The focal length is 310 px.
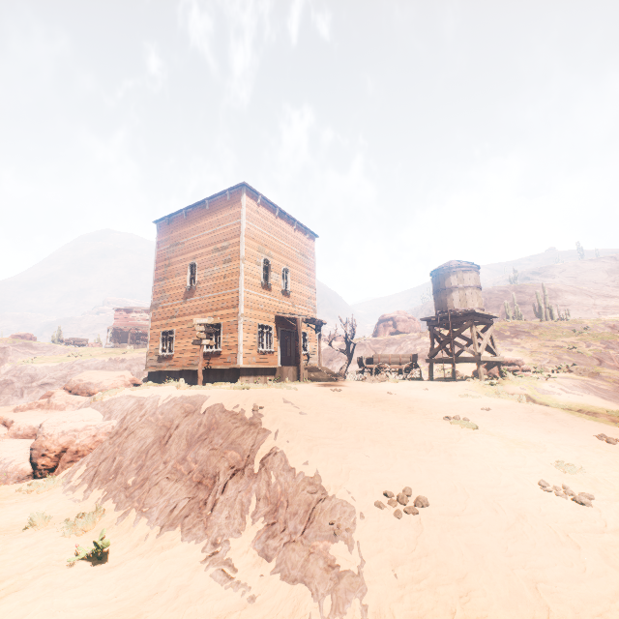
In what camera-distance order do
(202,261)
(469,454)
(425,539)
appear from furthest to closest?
(202,261), (469,454), (425,539)

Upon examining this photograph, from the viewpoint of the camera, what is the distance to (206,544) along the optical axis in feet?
16.2

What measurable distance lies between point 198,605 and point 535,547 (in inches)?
173

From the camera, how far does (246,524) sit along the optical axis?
509 centimetres

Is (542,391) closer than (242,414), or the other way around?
(242,414)

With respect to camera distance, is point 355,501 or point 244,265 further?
point 244,265

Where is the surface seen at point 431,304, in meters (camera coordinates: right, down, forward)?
(28.59, -1.24, 72.31)

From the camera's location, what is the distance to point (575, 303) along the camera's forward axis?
2015 inches

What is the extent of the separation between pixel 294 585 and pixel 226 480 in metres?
2.59

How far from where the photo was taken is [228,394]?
941cm

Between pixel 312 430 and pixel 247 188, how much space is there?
15.0 meters

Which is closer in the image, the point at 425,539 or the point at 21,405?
the point at 425,539

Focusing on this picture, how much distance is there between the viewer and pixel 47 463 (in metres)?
8.98

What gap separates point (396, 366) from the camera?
17.8 meters

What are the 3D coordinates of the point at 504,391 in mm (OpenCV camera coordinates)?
(8776, 3680, 13938)

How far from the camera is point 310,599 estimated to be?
3.71m

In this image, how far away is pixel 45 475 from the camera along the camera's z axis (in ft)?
29.6

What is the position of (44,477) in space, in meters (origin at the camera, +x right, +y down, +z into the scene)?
(-7.71, 4.89, 9.02)

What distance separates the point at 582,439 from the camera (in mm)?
8375

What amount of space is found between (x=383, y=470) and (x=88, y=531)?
587cm

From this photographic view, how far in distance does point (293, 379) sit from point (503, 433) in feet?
35.5

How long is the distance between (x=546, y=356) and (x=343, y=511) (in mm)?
25256

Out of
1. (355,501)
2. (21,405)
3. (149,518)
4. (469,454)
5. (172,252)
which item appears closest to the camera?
(355,501)
